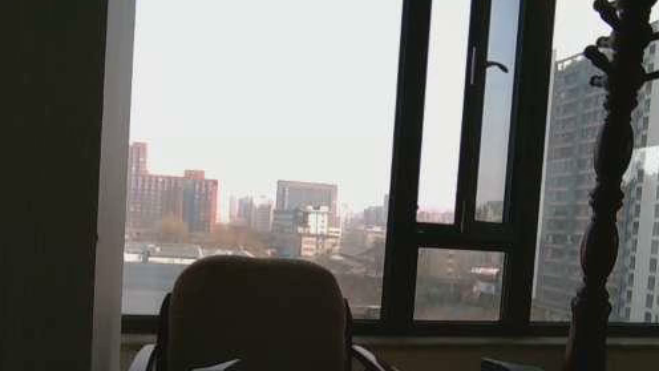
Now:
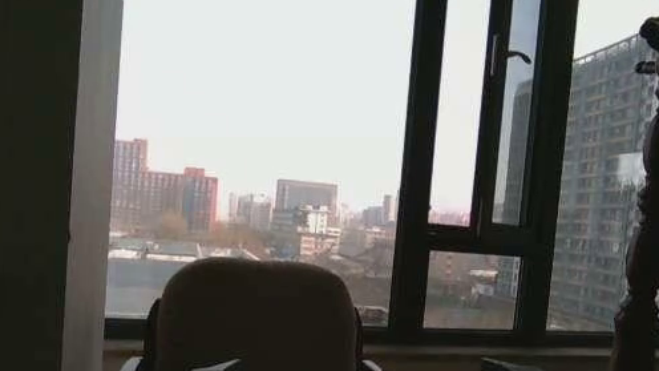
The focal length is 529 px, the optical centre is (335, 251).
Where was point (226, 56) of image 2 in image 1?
[221, 61]
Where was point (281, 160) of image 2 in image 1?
[277, 162]
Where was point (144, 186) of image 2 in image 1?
[144, 189]
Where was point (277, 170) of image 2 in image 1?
[275, 173]
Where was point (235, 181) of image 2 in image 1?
[234, 183]
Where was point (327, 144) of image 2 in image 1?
[322, 146]
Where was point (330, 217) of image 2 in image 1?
[330, 217]
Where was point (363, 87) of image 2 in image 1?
[357, 89]
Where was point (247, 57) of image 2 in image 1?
[242, 62]
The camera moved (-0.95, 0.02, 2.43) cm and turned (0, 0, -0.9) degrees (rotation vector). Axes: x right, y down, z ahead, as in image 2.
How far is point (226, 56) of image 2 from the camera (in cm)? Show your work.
Same point in image 1: (221, 61)
Lens distortion: small
Corrected for the turn = (221, 61) rotated by (0, 0, 0.9) degrees = (224, 59)
Shift in y = 59 − 56 = 3 px, too small to triangulate
Depth by eye ≈ 131.0 cm
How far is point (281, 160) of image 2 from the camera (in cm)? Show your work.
Same point in image 1: (277, 162)
Lens distortion: small
Corrected for the turn = (277, 162) rotated by (0, 0, 0.9) degrees = (278, 161)
Shift in x = 278 − 281 = -3 px, too small to triangulate
Depth by eye ≈ 137.8 cm
